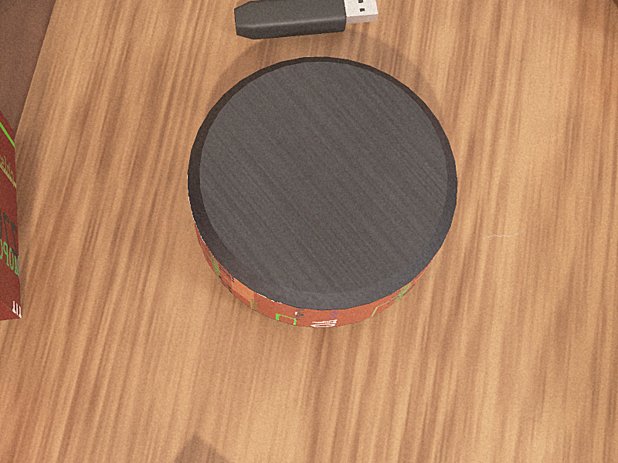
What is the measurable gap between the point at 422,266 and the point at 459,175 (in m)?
0.057

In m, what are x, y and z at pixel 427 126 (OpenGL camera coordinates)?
(0.038, 0.033, -0.282)

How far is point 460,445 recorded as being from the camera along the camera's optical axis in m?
0.287

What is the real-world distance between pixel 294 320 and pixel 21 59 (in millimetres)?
140

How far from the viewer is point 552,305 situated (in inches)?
11.93

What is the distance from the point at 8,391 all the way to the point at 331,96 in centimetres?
14.0

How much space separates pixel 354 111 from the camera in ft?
0.927

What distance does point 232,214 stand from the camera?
270 millimetres

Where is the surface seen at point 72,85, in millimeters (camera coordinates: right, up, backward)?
(-85, 52, -319)

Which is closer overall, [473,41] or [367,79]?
[367,79]

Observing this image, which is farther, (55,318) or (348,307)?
(55,318)

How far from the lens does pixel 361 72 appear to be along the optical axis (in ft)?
0.941

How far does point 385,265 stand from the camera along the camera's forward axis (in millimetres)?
268

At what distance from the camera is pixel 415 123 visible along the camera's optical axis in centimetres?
28.3

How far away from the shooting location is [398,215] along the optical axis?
0.273 metres

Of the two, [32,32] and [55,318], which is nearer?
[55,318]

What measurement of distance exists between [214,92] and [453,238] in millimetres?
100
